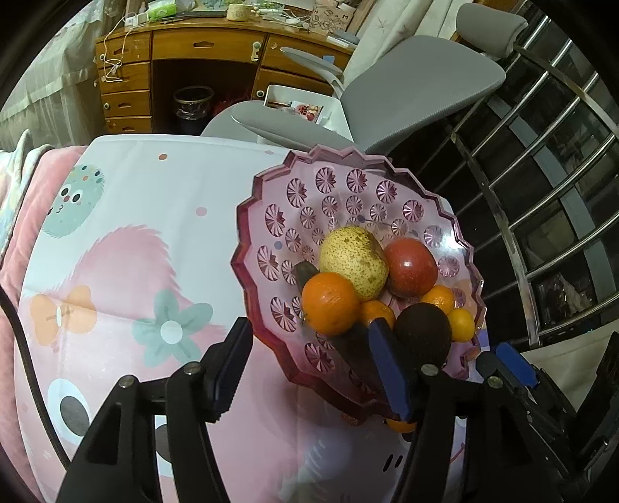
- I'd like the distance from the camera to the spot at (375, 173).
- 10.6 inches
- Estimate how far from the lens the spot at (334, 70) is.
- 24.7 inches
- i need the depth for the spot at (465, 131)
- 19.4 inches
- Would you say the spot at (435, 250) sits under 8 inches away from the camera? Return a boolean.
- false
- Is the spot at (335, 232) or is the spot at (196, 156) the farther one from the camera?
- the spot at (196, 156)
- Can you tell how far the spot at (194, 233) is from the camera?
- 8.8 inches
